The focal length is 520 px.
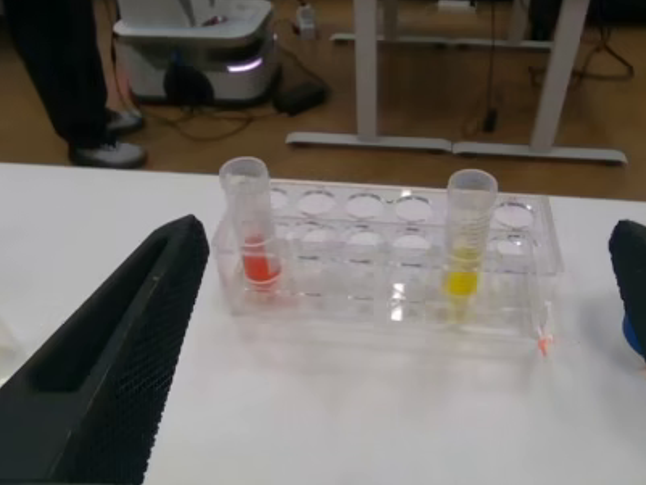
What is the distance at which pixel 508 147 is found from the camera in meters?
1.770

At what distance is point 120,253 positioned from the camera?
48.2 cm

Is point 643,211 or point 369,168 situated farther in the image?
point 369,168

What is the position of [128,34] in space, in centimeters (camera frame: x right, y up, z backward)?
(-72.3, 77.7, -204.3)

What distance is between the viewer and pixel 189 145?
1.981 m

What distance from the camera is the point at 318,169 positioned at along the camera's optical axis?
1812 millimetres

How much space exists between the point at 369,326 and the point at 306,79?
2.080 metres

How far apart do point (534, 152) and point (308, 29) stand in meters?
1.403

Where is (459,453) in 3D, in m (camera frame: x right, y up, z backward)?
(0.086, -0.132, -0.316)

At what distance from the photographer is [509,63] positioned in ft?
7.688

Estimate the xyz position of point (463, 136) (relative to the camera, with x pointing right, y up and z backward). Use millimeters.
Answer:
(525, 397, -1924)

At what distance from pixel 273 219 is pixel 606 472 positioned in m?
0.268

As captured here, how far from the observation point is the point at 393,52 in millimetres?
2500

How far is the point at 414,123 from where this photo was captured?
6.609ft

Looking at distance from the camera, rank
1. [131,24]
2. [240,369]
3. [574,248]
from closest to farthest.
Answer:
[240,369]
[574,248]
[131,24]

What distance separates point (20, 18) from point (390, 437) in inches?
64.57

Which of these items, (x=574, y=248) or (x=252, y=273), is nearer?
(x=252, y=273)

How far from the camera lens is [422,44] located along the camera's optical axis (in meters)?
2.545

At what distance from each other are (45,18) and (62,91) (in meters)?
0.218

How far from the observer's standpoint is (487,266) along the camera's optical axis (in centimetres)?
34.8

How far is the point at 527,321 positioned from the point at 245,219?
21.8 cm

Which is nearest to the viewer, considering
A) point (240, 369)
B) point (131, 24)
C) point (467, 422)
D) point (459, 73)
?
point (467, 422)

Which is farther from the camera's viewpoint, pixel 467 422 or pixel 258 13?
pixel 258 13
